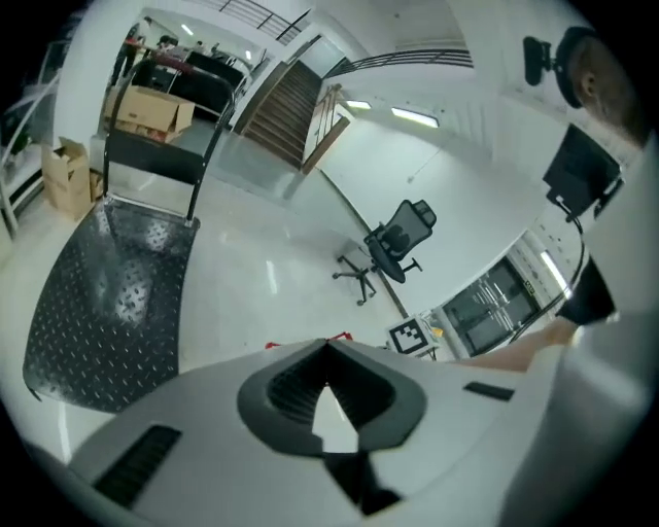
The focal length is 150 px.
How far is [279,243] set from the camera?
1345mm

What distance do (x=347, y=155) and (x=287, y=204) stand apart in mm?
3509

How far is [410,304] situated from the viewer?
7.014ft

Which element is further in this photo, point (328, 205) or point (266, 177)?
point (328, 205)

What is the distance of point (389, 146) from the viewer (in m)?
2.843

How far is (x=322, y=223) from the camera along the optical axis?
1.556 meters

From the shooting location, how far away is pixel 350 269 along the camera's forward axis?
1957 mm

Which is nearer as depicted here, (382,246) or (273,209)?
(273,209)

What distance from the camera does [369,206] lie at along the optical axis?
9.918ft

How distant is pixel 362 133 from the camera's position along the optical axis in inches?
135.93

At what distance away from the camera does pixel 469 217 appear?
170.4 cm

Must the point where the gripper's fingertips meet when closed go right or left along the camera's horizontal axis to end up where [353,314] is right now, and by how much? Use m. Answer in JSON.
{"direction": "right", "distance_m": 0.243}

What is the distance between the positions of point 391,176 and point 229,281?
3246 mm

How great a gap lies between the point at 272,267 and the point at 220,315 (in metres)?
0.521

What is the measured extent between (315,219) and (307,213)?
10.2 centimetres

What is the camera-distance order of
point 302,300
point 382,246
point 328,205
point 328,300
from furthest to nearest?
point 328,205, point 382,246, point 328,300, point 302,300

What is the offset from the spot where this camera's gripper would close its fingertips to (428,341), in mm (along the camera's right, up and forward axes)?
(156, -73, 100)

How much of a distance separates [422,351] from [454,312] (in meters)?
4.843

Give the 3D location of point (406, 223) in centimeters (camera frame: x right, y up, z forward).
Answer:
(87.9, 44.2, 159.2)

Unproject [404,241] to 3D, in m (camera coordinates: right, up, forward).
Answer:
(0.877, 0.252, 1.655)

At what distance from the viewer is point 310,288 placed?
4.143 feet

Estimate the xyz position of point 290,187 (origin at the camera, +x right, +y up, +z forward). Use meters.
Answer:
(-0.422, 0.883, 1.681)

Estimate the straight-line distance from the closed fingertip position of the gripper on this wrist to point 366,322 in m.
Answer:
1.512

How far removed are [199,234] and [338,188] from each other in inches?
141.10

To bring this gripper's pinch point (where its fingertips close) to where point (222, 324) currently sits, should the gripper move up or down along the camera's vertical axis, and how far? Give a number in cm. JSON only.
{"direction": "down", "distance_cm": 25.6}

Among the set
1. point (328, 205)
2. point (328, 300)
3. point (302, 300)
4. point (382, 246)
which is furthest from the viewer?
point (328, 205)

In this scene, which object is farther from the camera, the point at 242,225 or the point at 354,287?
the point at 354,287
